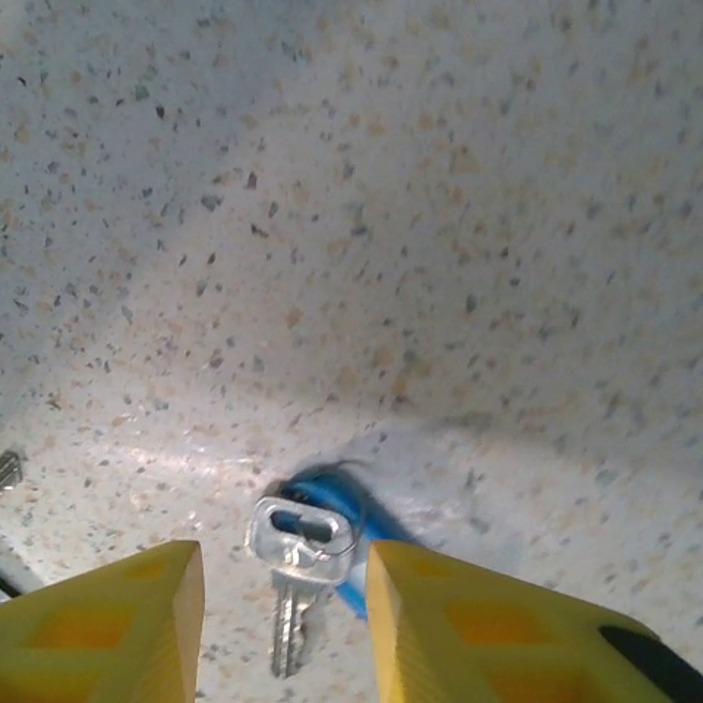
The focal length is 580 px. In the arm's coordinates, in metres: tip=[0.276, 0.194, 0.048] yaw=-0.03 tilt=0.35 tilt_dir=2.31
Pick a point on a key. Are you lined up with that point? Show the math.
Key: pixel (300, 541)
Where the gripper would land: (324, 477)
Error right in the image ≈ -0.006 m
Error up in the image ≈ -0.016 m
Image right, in the arm's axes = (cos(yaw), sin(yaw)) = (cos(-0.03), sin(-0.03)) = (1.000, -0.030)
Image up, in the arm's axes = (-sin(yaw), cos(yaw)) = (0.030, 1.000)
Move = error right · image right + error up · image up = -0.006 · (1.000, -0.030) + (-0.016) · (0.030, 1.000) = (-0.006, -0.016) m
New position = tip + move = (0.276, 0.194) + (-0.006, -0.016) = (0.270, 0.178) m
Distance to move = √((-0.006)² + (-0.016)²) = 0.017 m
Lined up (within 0.02 m)? 0.017 < 0.02, so yes
